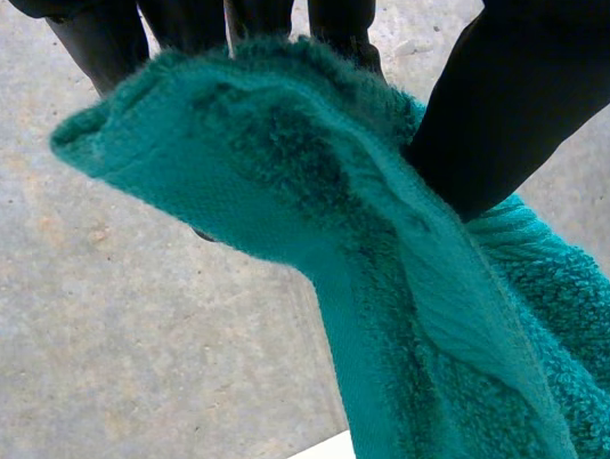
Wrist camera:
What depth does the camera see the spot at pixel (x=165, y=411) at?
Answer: Approx. 640 mm
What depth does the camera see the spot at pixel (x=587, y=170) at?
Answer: Approx. 863 mm
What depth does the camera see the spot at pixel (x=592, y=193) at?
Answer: Approx. 865 mm
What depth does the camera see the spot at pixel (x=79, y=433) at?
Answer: Approx. 613 mm
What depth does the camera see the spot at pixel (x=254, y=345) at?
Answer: Approx. 671 mm
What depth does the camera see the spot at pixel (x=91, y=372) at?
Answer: Approx. 618 mm
